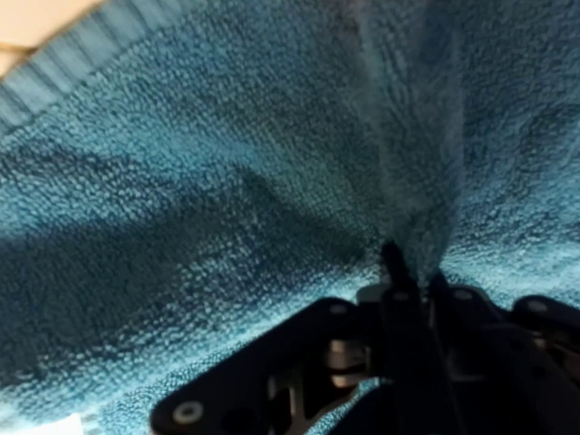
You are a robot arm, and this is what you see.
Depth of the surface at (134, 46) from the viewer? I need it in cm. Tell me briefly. 13.6 cm.
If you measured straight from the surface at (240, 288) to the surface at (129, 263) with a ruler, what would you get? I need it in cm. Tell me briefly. Straight line: 3.8 cm.
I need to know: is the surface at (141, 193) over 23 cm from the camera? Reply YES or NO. NO
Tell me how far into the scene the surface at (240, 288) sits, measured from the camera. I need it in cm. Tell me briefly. Close to 15.5 cm.
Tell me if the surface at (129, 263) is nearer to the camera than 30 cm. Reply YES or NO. YES
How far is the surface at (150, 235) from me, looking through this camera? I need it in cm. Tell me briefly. Approximately 15.5 cm.
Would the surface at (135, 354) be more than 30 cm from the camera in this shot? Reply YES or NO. NO
